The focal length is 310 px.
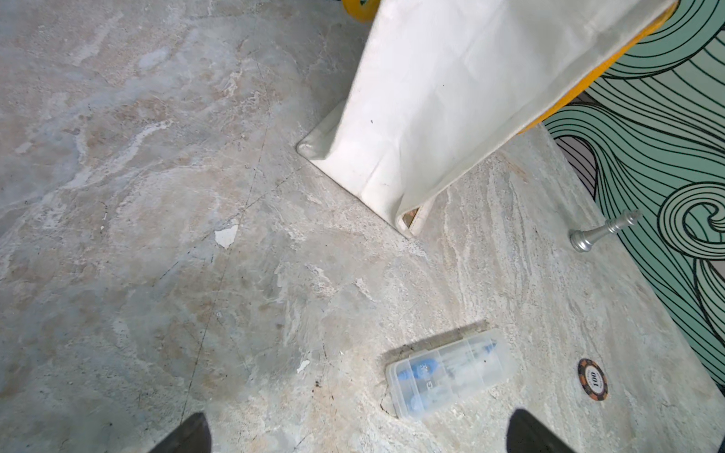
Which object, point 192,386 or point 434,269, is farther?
point 434,269

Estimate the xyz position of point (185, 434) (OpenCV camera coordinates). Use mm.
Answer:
(-47, 51, 77)

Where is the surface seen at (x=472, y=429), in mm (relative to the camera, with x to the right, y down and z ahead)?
(93, 161, 252)

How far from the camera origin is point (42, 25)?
0.861 feet

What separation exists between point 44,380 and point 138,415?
5.3 centimetres

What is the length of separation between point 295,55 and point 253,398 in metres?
0.341

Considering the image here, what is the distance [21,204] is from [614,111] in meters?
0.759

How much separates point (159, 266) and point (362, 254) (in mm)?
160

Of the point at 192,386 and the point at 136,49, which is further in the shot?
the point at 136,49

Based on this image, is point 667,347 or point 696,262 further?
point 696,262

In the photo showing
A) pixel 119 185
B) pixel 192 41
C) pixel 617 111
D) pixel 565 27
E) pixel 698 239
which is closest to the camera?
pixel 565 27

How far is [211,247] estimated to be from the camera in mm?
235

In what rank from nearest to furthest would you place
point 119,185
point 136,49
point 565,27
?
1. point 565,27
2. point 119,185
3. point 136,49

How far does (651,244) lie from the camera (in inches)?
20.69

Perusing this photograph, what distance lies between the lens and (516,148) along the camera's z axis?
492 millimetres

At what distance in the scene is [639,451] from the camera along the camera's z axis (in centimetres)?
31.6

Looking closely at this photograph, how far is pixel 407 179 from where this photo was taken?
0.992ft

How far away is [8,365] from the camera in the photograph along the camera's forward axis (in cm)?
16.3

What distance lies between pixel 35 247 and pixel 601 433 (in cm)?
50.5

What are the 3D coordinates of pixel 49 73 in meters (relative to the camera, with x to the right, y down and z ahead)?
(-0.248, -0.113, 0.247)

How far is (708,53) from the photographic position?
449 millimetres

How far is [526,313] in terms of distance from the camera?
33.8cm

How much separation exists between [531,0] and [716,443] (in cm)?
54.3
